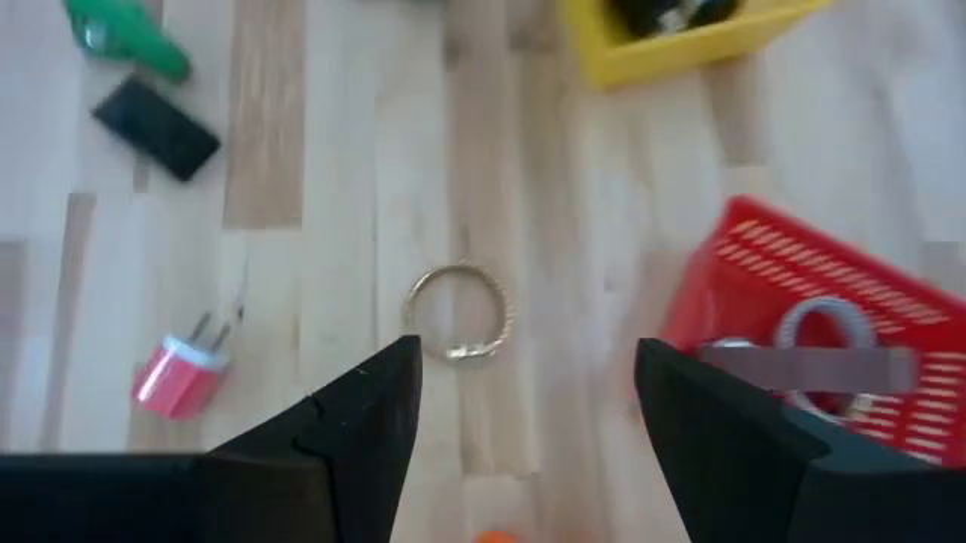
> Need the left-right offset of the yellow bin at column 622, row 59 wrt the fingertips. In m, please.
right: 0.070 m
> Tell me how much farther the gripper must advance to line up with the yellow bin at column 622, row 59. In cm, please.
about 21.0 cm
